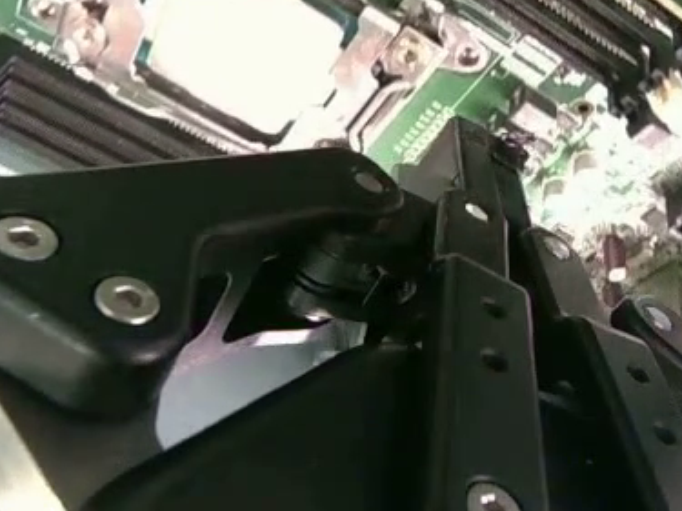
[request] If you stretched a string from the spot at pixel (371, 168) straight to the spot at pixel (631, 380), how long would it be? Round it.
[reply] approximately 2 inches
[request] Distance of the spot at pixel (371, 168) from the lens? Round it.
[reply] approximately 5 inches
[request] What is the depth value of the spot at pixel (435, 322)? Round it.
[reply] approximately 3 inches
